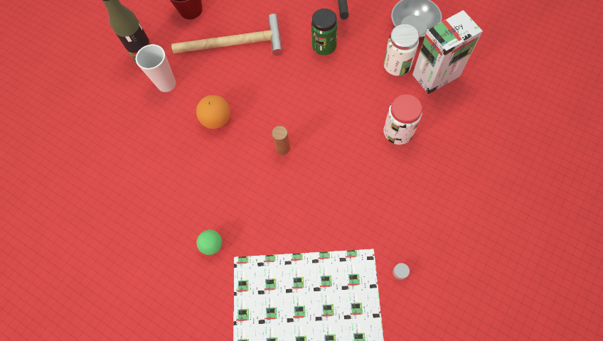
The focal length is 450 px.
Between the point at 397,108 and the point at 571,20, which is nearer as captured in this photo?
the point at 397,108

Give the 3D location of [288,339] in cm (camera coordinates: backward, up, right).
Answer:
(-89.2, -33.6, -2.6)

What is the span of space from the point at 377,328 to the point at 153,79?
74.2cm

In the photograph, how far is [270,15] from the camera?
1152 mm

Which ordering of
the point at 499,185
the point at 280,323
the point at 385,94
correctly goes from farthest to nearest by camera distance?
the point at 385,94
the point at 499,185
the point at 280,323

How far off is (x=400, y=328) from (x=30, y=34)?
1.183 metres

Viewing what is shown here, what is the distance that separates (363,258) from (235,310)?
286 mm

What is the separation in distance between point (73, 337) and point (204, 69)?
670mm

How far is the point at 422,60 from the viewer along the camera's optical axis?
1020 millimetres

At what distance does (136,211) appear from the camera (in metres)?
1.005

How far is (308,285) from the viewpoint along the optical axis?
928 mm

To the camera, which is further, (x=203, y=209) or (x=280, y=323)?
(x=203, y=209)

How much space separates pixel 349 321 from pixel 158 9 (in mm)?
932

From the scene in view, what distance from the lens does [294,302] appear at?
0.917m

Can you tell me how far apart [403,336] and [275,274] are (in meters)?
0.283

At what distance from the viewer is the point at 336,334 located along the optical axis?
0.891m

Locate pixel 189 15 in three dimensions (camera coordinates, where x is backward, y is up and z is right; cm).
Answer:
(-117.6, 40.5, -29.3)

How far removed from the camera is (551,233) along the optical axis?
0.943 m

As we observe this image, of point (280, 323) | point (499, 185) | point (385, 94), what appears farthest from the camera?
point (385, 94)

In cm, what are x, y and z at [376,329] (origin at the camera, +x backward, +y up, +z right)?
(-89.1, -31.5, 14.9)

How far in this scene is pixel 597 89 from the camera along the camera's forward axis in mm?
1060

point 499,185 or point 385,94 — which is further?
point 385,94

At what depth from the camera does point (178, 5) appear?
3.703 feet
